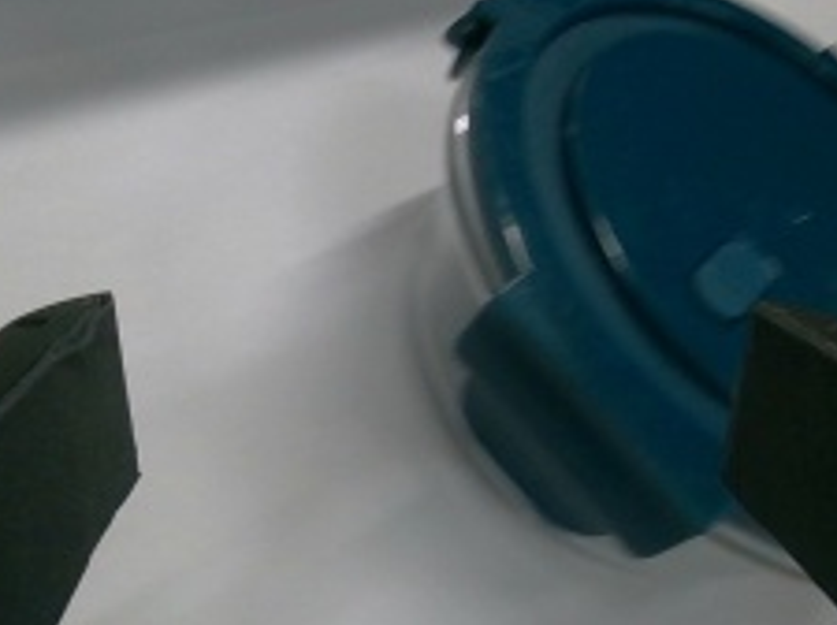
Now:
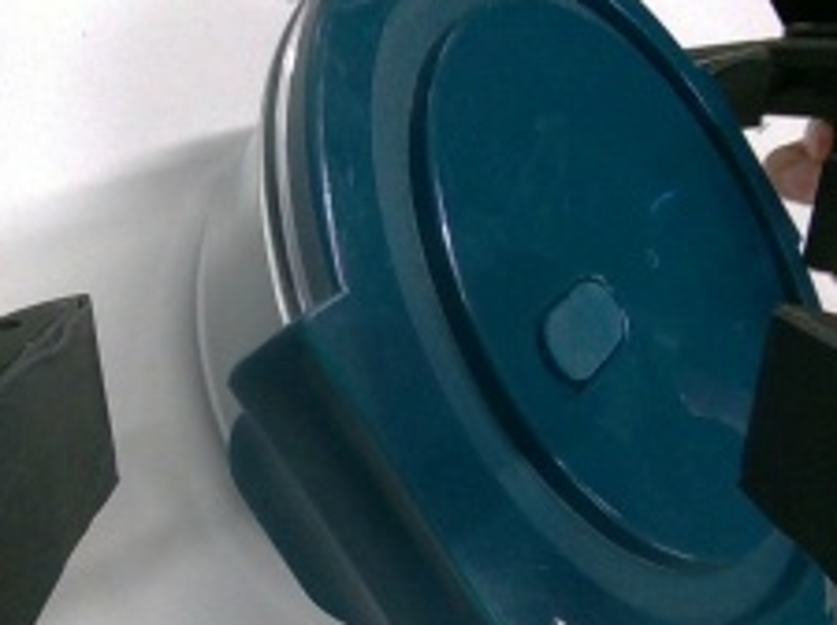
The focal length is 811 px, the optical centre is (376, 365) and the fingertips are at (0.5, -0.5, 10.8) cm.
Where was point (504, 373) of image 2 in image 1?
[664, 320]
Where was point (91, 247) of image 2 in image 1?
[326, 299]
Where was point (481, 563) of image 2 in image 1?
[664, 457]
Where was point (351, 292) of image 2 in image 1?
[531, 271]
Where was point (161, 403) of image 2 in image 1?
[396, 405]
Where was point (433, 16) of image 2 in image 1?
[568, 63]
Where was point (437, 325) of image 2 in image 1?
[603, 289]
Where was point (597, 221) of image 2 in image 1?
[736, 192]
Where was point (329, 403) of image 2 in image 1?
[525, 353]
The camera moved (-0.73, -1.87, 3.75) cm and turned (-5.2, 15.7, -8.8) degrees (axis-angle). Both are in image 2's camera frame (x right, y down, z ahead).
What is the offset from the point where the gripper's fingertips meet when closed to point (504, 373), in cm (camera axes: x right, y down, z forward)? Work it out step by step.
Same point in image 1: (664, 320)
Lens distortion: small
Without the rotation = (664, 320) rotated by (5.2, -15.7, 8.8) degrees = (441, 276)
Parallax in y = 276 - 373 = -97 px
Pixels from centre = 276 - 365 = -89 px
Depth = (focal length · move down - pixels from centre · move ahead) / parallax = (811 · (-1.87) - (-89) · 3.75) / (-97) = (-1516.57 - (-333.75)) / (-97) = -1182.82 / (-97) = 12.2 cm
Right of the camera = (x - centre x) · depth / focal length = (504 - 376) · 12.2 / 811 = 1.9 cm
Down from the camera = (y - centre y) · depth / focal length = (373 - 365) · 12.2 / 811 = 0.1 cm
Offset = (right, down, depth) - fingertips = (1.9, 0.1, 12.2) - (0.5, -0.5, 10.8) = (1.4, 0.6, 1.4) cm
Would the fingertips close on that exact spot? maybe
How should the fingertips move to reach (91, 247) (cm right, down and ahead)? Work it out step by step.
Same point in image 1: (326, 299)
Lens distortion: small
Without the rotation = (326, 299) rotated by (5.2, -15.7, 8.8) degrees = (110, 193)
Parallax in y = 193 - 247 = -54 px
Pixels from centre = 193 - 365 = -172 px
Depth = (focal length · move down - pixels from centre · move ahead) / parallax = (811 · (-1.87) - (-172) · 3.75) / (-54) = (-1516.57 - (-645)) / (-54) = -871.57 / (-54) = 16.1 cm
Right of the camera = (x - centre x) · depth / focal length = (91 - 376) · 16.1 / 811 = -5.7 cm
Down from the camera = (y - centre y) · depth / focal length = (247 - 365) · 16.1 / 811 = -2.3 cm
Offset = (right, down, depth) - fingertips = (-5.7, -2.3, 16.1) - (0.5, -0.5, 10.8) = (-6.2, -1.8, 5.3) cm
Would the fingertips close on that exact spot? no
